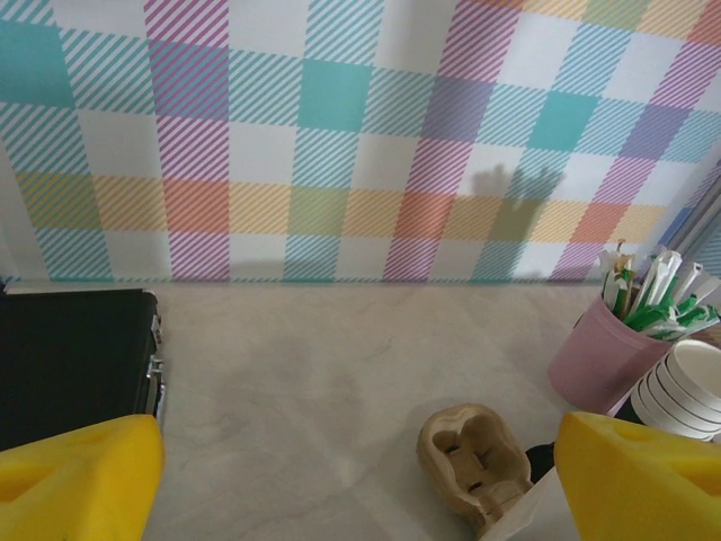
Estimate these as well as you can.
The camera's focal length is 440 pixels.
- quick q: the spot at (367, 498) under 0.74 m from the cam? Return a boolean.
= true
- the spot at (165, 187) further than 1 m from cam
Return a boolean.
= false
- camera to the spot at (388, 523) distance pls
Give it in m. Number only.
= 0.463
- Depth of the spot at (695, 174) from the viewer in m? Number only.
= 0.780
